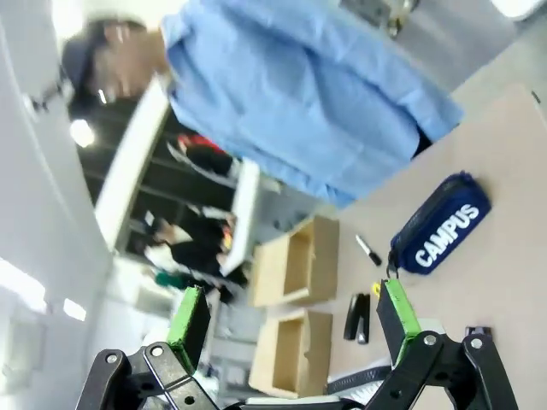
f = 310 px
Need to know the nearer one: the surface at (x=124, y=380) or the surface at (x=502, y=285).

surface at (x=124, y=380)

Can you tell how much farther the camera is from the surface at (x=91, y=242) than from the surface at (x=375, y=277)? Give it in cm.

336.7

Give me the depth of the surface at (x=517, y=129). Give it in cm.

40.6

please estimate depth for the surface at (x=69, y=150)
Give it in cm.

276.2

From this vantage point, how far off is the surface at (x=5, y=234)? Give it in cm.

177.6

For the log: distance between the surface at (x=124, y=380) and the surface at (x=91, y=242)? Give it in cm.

480.3

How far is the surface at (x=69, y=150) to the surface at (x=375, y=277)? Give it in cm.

325.7

